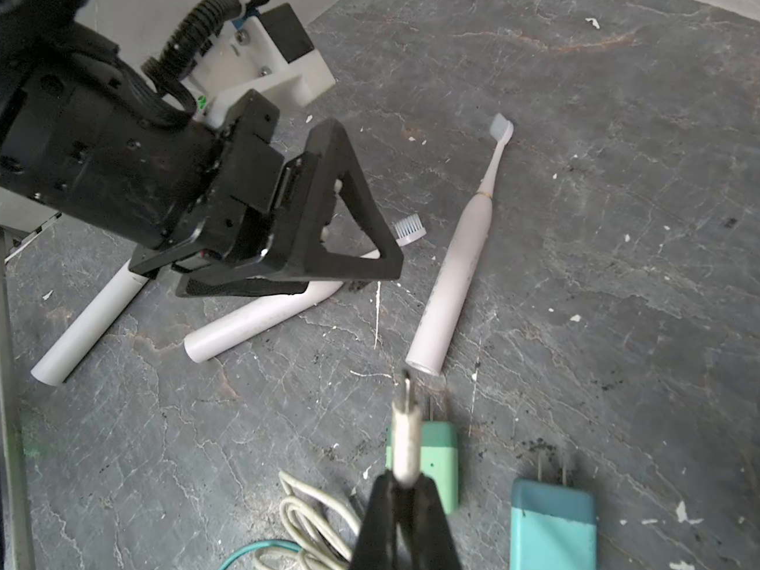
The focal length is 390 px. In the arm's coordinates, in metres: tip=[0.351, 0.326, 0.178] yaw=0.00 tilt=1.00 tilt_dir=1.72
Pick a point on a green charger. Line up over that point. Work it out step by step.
Green charger: at (438, 432)
Going straight down, the gripper lands at: (410, 495)
Gap right in the picture ≈ -0.015 m (measured parallel to the ground, though from here the point appears right of the landing spot)
Gap up in the picture ≈ 0.036 m
Picture right, in the arm's axes = (cos(yaw), sin(yaw)) = (cos(0.00), sin(0.00)) = (1.000, 0.000)
Picture up, in the arm's axes = (-sin(yaw), cos(yaw)) = (0.000, 1.000)
Move = gap right * picture right + gap up * picture up = -0.015 * (1.000, 0.000) + 0.036 * (0.000, 1.000) = (-0.015, 0.036) m
Target = tip + move = (0.351, 0.326) + (-0.015, 0.036) = (0.336, 0.362) m
Distance to move = sqrt((-0.015)^2 + 0.036^2) = 0.039 m
Lined up before the move (within 0.02 m)? 0.039 >= 0.02, so no
